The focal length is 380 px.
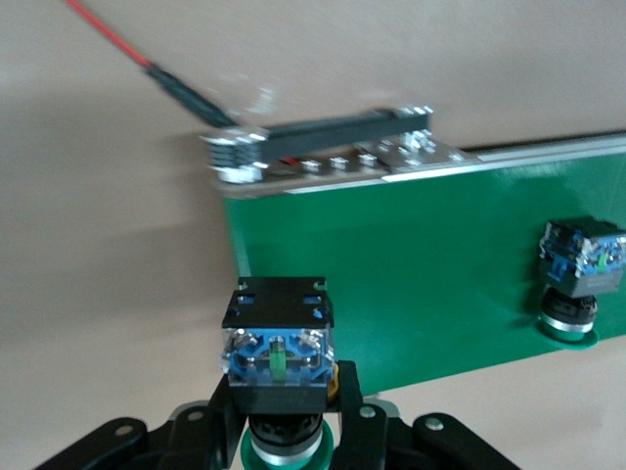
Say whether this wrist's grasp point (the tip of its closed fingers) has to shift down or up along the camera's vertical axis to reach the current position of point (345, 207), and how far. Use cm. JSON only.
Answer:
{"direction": "up", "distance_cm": 7.8}

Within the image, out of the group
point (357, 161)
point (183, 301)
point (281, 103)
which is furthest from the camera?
point (183, 301)

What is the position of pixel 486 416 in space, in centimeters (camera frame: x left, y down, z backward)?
(-19.3, 20.0, -42.5)

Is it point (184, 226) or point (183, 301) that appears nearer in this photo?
point (184, 226)

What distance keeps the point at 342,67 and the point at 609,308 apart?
248 mm

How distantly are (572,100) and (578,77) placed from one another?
1.5cm

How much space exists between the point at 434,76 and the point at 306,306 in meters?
0.184

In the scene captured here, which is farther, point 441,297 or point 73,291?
point 73,291

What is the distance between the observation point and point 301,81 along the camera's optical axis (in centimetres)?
22.3

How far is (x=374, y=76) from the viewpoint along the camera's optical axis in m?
0.230

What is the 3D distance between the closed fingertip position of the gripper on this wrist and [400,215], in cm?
9.8

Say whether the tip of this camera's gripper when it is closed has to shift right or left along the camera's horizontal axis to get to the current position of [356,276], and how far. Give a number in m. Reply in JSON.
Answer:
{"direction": "right", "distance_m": 0.033}

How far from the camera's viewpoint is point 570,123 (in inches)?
10.84

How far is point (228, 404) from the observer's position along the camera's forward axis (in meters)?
0.127

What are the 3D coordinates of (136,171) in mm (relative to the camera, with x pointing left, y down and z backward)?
(107, -40, -225)

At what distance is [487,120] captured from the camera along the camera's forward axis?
0.260 m

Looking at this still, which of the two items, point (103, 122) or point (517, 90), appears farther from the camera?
point (517, 90)

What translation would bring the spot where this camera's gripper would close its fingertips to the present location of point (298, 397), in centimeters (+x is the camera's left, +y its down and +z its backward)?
(-0.5, -1.0, 3.8)

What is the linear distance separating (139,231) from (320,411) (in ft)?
0.566

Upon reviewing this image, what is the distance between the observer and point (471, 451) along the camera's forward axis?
9.6 centimetres

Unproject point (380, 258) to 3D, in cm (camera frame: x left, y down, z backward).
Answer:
(-3.5, 1.1, -20.7)

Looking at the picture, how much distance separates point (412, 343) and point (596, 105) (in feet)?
0.721

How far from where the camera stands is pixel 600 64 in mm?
259

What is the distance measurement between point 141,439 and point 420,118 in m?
0.192

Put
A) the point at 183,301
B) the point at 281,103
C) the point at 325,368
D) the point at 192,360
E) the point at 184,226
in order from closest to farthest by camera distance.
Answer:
the point at 325,368, the point at 281,103, the point at 184,226, the point at 183,301, the point at 192,360

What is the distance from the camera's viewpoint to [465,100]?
0.250 m

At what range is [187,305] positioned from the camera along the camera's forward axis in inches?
10.76
